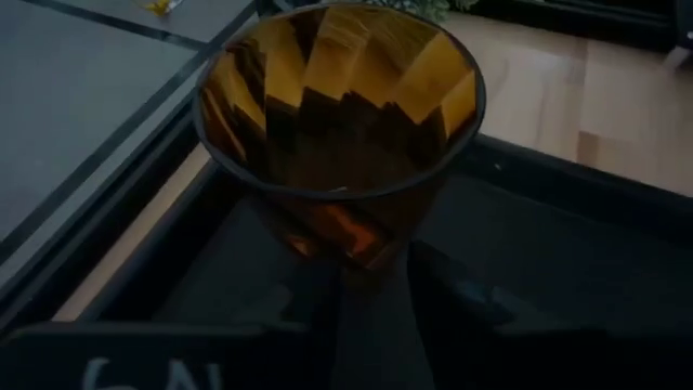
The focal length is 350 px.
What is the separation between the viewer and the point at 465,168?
0.21 m

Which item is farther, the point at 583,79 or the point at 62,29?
the point at 62,29

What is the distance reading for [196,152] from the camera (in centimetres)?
22.1

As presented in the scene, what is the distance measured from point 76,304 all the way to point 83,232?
0.04 metres

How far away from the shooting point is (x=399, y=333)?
16.4cm

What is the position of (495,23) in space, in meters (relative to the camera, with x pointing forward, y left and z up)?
(0.292, -0.123, 0.147)

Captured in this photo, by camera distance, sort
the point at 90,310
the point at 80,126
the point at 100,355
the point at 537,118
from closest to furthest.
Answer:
the point at 100,355 → the point at 90,310 → the point at 537,118 → the point at 80,126

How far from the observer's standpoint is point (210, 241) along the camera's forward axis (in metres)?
0.19

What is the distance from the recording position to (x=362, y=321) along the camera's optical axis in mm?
167

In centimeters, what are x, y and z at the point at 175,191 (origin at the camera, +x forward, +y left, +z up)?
(20.4, 10.1, 0.4)

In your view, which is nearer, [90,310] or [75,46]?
[90,310]

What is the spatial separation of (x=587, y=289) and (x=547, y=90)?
146 mm

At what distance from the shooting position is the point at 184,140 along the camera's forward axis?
223 mm

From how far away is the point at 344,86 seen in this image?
0.15m

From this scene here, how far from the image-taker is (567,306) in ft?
0.55

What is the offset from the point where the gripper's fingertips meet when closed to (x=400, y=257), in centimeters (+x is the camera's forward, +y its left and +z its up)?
(7.4, -1.7, -1.2)

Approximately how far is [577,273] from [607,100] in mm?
141

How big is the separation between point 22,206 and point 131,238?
4.865 ft

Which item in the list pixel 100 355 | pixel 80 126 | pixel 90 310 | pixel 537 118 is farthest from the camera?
pixel 80 126

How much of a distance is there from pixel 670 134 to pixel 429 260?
9.36 inches

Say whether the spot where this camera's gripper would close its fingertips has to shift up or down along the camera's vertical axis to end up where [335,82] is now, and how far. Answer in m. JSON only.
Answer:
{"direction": "up", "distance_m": 0.069}

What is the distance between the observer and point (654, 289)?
17.1 cm

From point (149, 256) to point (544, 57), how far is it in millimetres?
300

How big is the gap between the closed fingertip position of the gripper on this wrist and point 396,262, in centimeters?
7.6

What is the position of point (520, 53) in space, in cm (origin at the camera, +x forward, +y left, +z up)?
(27.0, -13.3, 11.2)

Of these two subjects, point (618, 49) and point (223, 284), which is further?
point (618, 49)

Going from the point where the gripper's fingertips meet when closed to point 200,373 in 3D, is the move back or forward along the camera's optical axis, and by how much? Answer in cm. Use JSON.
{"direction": "back", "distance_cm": 7.5}
